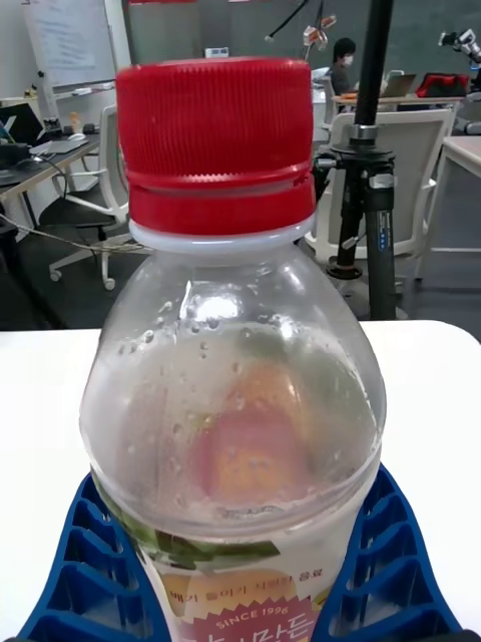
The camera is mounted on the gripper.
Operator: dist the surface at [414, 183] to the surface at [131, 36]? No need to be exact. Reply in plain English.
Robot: The direct distance between the surface at [414, 183] and the surface at [131, 36] works out to 585 centimetres.
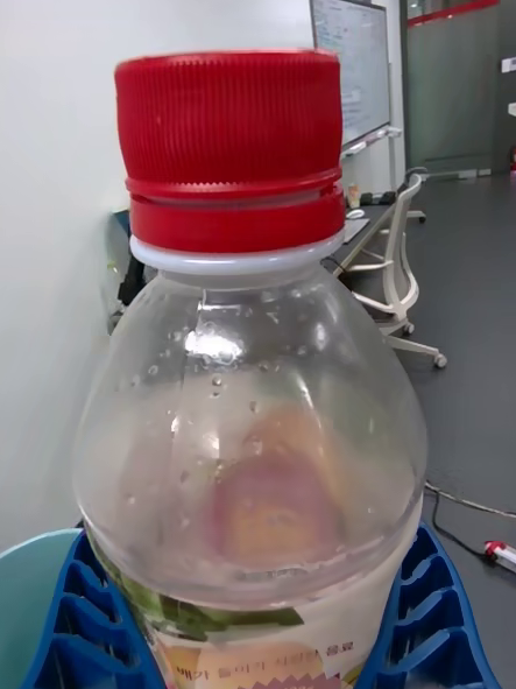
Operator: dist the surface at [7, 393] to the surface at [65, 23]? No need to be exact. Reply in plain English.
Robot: The direct distance between the surface at [7, 393] and the surface at [65, 23] works out to 127 centimetres.
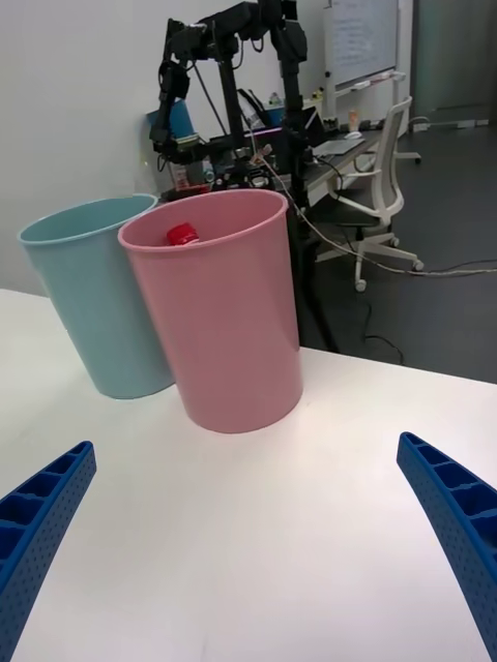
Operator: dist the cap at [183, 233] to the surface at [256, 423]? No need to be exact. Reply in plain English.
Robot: The direct distance between the cap at [183, 233] and the surface at [256, 423] works out to 22 centimetres.
